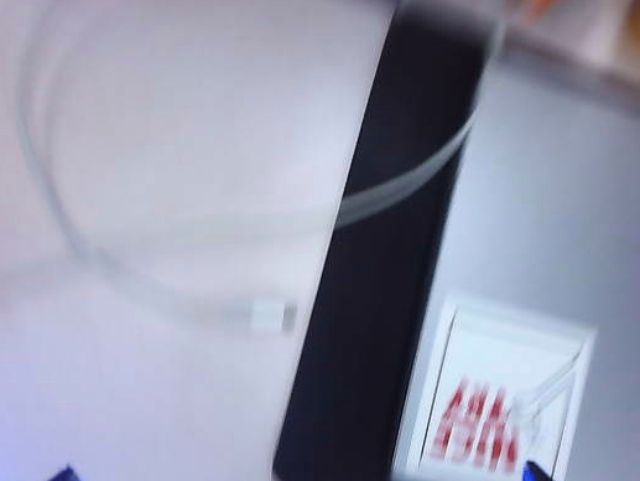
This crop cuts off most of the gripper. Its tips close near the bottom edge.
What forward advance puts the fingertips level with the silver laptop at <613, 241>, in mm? 224 mm
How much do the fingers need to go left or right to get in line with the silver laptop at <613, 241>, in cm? 15.2 cm right
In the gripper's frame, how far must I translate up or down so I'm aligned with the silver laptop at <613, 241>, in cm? 8.4 cm down
